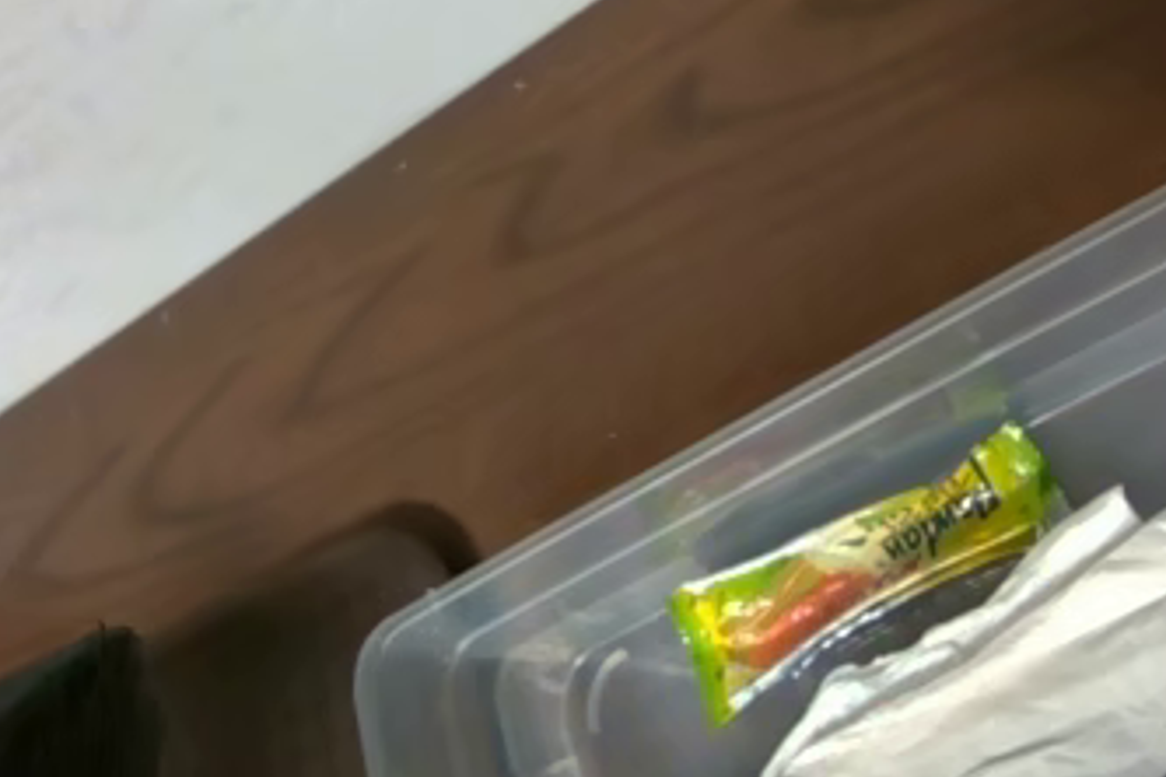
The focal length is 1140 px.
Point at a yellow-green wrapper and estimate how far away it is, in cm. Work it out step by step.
Position in the image: (765, 607)
Opposite edges: (694, 659), (1051, 481)
Size in pixels = sqrt((1051 - 694)^2 + (659 - 481)^2) = 399 px
Real size ≈ 12.9 cm
Distance = focal length * real size / size in pixels = 1140 * 12.9 / 399 = 36.9 cm
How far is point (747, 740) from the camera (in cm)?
37.9
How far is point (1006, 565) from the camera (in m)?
0.349
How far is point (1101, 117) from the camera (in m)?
0.400
